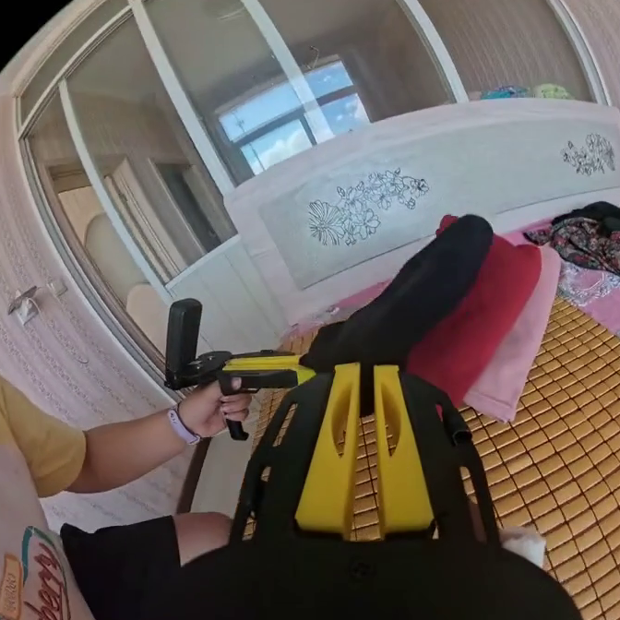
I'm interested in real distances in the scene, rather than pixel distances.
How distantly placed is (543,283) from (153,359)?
1755 mm

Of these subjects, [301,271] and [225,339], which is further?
[225,339]

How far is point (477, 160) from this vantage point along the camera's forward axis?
670 millimetres

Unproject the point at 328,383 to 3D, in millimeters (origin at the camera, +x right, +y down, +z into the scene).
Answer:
(7, 29, 100)

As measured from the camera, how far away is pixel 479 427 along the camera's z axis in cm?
30.4

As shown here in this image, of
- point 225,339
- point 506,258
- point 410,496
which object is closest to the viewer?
point 410,496

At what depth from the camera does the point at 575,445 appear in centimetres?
19.0

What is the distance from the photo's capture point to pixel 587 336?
301mm

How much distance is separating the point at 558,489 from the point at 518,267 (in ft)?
1.03

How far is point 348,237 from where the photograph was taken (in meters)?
0.84

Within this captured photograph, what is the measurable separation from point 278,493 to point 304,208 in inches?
33.72

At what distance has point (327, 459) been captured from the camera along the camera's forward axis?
2.62 inches

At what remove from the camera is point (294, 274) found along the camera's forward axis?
913 millimetres

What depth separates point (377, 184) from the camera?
2.502 ft

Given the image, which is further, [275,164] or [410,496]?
[275,164]

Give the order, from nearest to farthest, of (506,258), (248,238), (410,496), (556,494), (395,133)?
(410,496)
(556,494)
(506,258)
(395,133)
(248,238)

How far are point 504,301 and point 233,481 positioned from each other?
1.55 metres

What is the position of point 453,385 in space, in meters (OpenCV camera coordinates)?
(0.204, 0.103, 0.320)

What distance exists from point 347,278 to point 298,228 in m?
0.23

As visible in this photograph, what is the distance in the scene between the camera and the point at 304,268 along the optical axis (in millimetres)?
900

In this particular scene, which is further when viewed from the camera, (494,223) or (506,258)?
(494,223)

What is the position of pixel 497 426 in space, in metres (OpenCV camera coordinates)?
(0.278, 0.166, 0.288)

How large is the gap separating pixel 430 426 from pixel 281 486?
0.164ft
